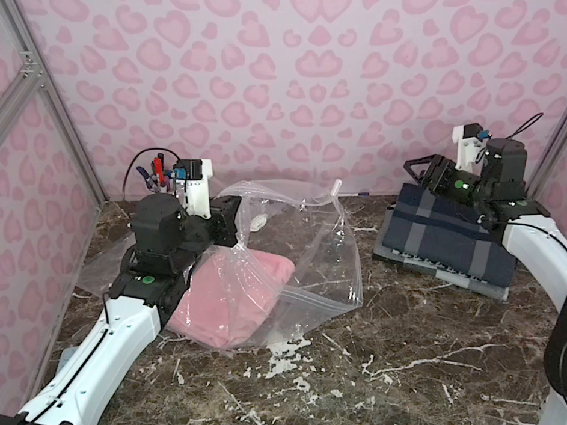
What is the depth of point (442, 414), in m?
0.866
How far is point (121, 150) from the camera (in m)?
1.155
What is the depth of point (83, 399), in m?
0.448
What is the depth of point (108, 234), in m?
1.165
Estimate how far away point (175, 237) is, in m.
0.612
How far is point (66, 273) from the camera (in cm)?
111.3
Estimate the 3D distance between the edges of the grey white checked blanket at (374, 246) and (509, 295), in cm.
31.5
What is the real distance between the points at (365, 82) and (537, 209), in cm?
50.3
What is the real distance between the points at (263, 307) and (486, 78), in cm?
73.3
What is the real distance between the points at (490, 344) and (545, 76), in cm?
60.6
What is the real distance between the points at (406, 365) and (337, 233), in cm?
30.9
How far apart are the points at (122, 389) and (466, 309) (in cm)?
75.0
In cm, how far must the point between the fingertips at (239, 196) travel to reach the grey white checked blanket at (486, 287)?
60.9
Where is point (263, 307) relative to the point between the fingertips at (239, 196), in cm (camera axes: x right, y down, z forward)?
4.5, 18.5, -4.8
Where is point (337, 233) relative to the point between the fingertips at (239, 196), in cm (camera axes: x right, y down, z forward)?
18.2, 6.4, 11.5
